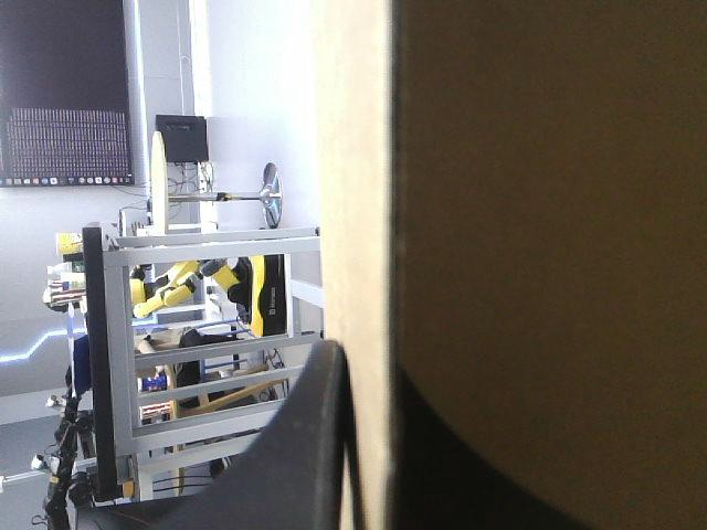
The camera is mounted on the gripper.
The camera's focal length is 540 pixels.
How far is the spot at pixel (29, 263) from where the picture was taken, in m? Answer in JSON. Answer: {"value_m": 4.070}
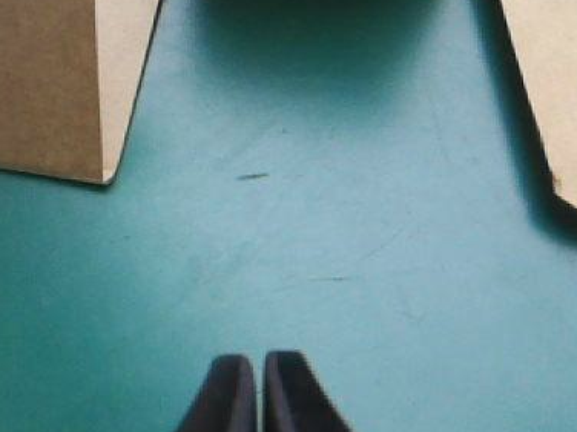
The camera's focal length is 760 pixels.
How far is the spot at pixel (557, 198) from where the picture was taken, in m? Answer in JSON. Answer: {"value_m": 0.240}
